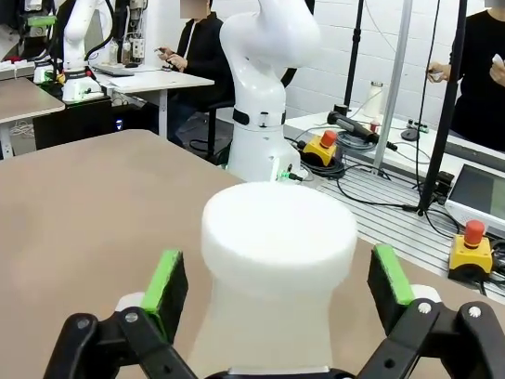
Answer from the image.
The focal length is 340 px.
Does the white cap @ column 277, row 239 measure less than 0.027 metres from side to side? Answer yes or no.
No.
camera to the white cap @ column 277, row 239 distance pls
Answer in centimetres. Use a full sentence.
The white cap @ column 277, row 239 lies at roughly 9.6 centimetres from the camera.
